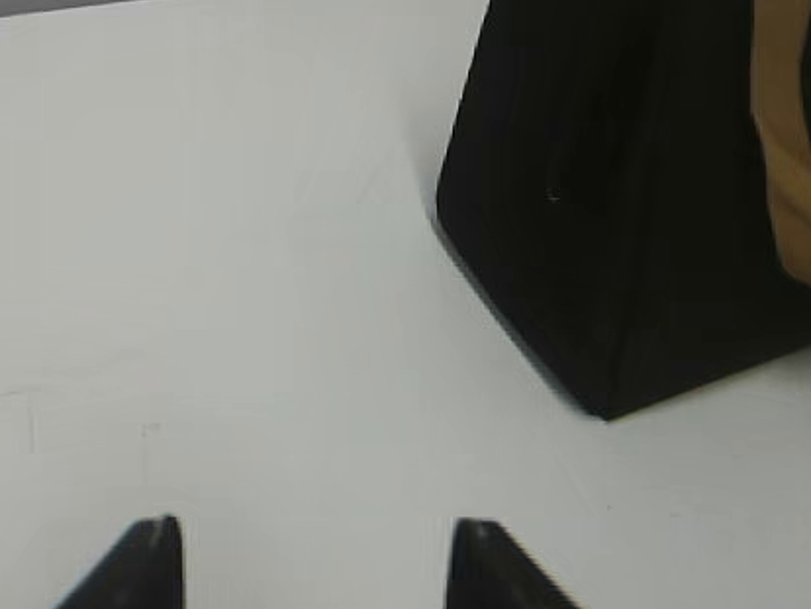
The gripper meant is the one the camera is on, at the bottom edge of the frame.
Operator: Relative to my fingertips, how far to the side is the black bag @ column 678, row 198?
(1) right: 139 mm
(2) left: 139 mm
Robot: (1) right: 139 mm
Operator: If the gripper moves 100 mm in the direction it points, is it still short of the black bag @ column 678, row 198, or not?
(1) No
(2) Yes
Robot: (2) Yes
